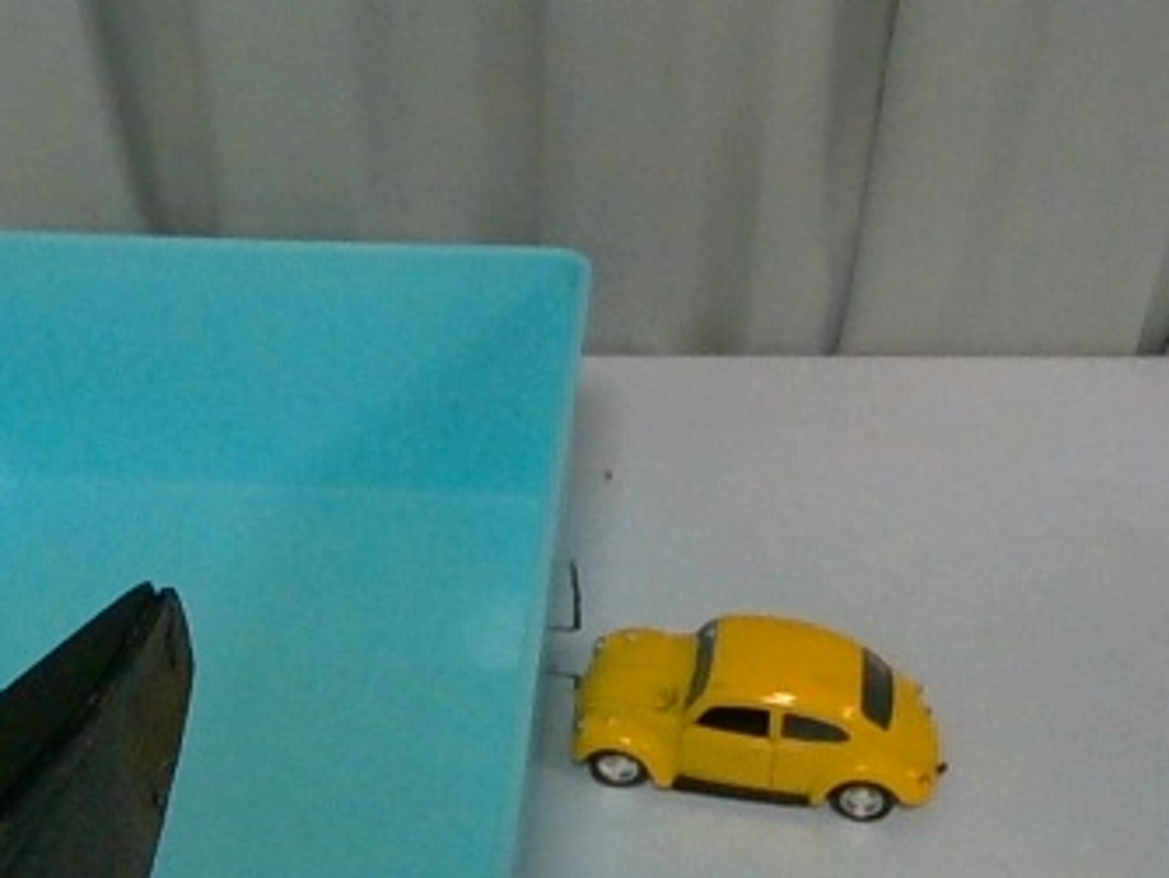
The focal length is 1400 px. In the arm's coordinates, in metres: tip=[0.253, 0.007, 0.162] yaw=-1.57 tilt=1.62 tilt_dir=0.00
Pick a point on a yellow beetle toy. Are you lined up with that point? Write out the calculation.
Yellow beetle toy: pixel (757, 715)
Spot straight below the gripper: below the picture
Error right in the picture ~ 0.041 m
Error up in the picture ~ 0.212 m
Picture right, in the arm's axes = (cos(yaw), sin(yaw)) = (cos(-1.57), sin(-1.57)) = (0.001, -1.000)
Picture up, in the arm's axes = (-sin(yaw), cos(yaw)) = (1.000, 0.001)
Move = error right * picture right + error up * picture up = 0.041 * (0.001, -1.000) + 0.212 * (1.000, 0.001) = (0.212, -0.041) m
Target = tip + move = (0.253, 0.007) + (0.212, -0.041) = (0.465, -0.034) m
Distance to move = sqrt(0.212**2 + (-0.041)**2) = 0.216 m
Lined up (within 0.02 m)? 0.216 >= 0.02, so no
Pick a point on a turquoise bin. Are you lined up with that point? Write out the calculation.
Turquoise bin: pixel (218, 498)
Spot straight below the gripper: below the picture
Error right in the picture ~ -0.142 m
Error up in the picture ~ 0.342 m
Picture right, in the arm's axes = (cos(yaw), sin(yaw)) = (cos(-1.57), sin(-1.57)) = (0.001, -1.000)
Picture up, in the arm's axes = (-sin(yaw), cos(yaw)) = (1.000, 0.001)
Move = error right * picture right + error up * picture up = -0.142 * (0.001, -1.000) + 0.342 * (1.000, 0.001) = (0.342, 0.142) m
Target = tip + move = (0.253, 0.007) + (0.342, 0.142) = (0.595, 0.149) m
Distance to move = sqrt(0.342**2 + 0.142**2) = 0.370 m
Lined up (within 0.02 m)? 0.370 >= 0.02, so no
